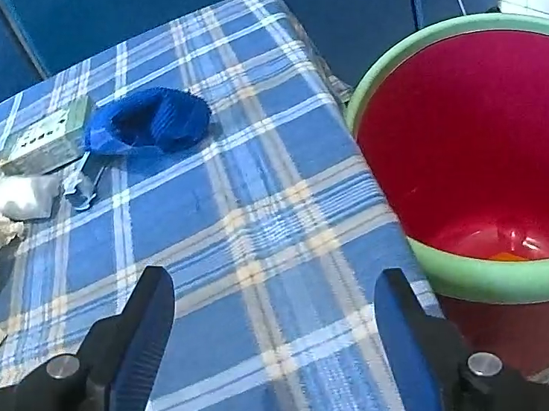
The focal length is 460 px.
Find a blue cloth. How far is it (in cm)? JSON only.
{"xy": [151, 119], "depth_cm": 28.1}
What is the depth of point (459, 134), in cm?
40.0
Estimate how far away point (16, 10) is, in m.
0.62
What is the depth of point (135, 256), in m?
0.24
